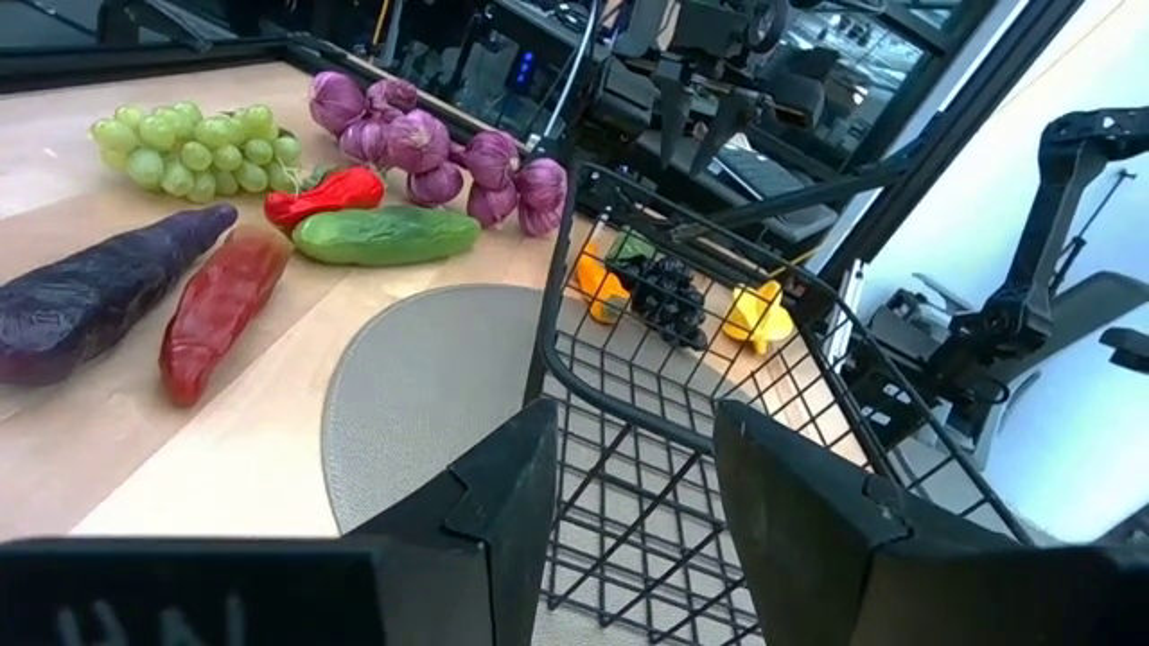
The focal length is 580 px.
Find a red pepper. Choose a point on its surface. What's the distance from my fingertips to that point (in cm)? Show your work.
Where the fingertips would meet: pixel (634, 427), depth ≈ 11.0 cm
Red pepper: pixel (228, 288), depth ≈ 29.7 cm
Ahead = object depth - fingertip depth = 29.7 - 11.0 = 18.7 cm
Right of the fingertips ≈ -19.1 cm
Down from the fingertips ≈ -3.9 cm
Total distance = √(ahead² + right² + down²) = √(18.7² + (-19.1)² + (-3.9)²) = 27.0 cm
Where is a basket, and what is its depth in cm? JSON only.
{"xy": [643, 571], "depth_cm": 31.7}
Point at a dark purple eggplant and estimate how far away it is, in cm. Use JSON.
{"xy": [78, 302], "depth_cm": 23.9}
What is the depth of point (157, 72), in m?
0.52
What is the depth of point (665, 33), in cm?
52.6
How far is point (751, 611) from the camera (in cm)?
33.4
